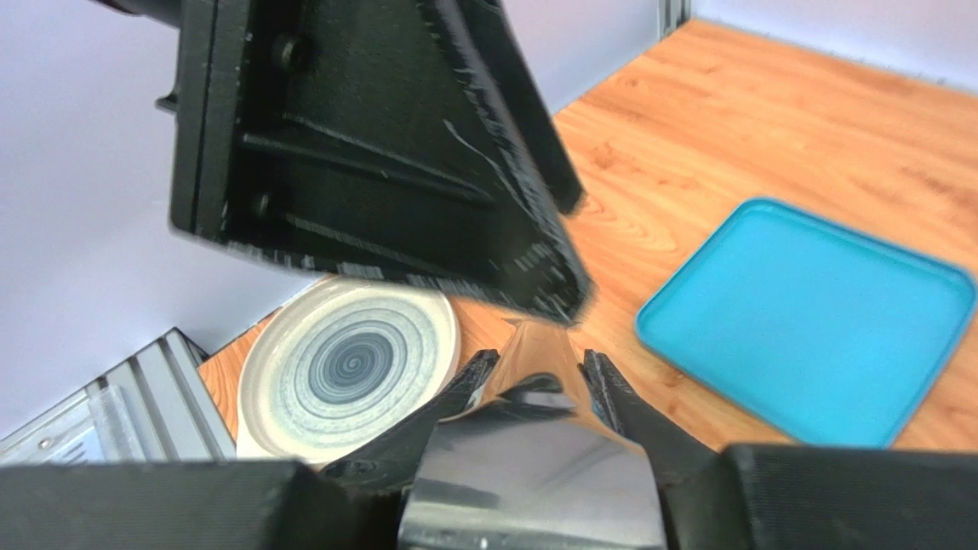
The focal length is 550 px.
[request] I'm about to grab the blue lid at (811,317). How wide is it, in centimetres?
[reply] About 19.0 cm.
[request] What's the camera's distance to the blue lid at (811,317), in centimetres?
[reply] About 40.6 cm.
